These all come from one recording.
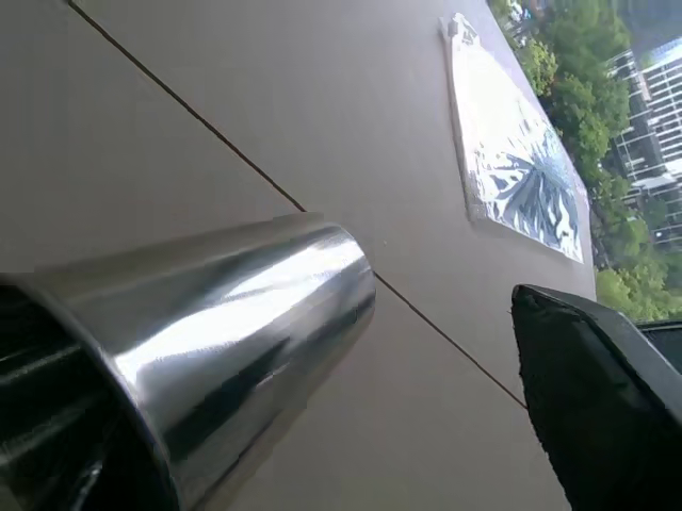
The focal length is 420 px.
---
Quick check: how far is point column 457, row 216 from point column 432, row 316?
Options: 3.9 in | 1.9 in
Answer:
3.9 in
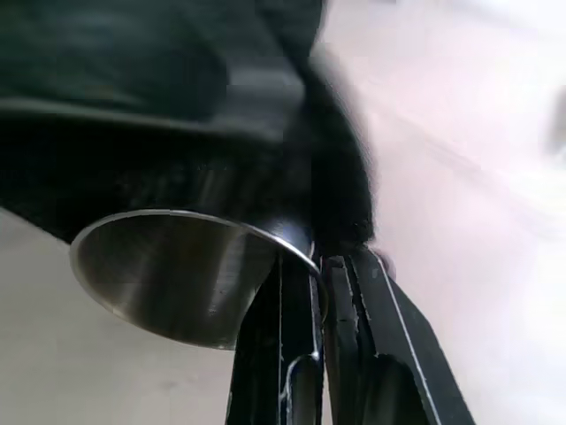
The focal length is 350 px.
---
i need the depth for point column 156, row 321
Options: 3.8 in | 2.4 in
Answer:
3.8 in
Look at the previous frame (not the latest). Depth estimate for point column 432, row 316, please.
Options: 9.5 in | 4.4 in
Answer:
9.5 in
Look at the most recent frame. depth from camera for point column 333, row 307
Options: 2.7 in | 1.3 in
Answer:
2.7 in
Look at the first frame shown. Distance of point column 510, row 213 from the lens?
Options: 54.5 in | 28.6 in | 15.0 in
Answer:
15.0 in
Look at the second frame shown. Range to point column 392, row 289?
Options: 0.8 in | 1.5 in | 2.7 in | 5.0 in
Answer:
2.7 in
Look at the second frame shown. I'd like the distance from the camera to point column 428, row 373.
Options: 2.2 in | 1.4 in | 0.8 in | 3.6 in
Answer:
2.2 in
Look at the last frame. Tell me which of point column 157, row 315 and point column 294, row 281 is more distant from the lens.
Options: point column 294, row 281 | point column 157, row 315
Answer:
point column 157, row 315
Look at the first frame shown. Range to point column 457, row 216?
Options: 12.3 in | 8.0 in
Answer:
12.3 in
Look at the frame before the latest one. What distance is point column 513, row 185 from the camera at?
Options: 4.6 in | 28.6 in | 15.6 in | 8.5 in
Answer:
15.6 in
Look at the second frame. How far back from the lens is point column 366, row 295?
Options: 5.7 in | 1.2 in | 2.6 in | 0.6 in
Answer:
2.6 in
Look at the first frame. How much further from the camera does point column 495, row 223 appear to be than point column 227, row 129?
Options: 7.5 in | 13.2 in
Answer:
7.5 in
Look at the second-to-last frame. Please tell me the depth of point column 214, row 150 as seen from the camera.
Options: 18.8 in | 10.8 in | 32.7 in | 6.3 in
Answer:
6.3 in
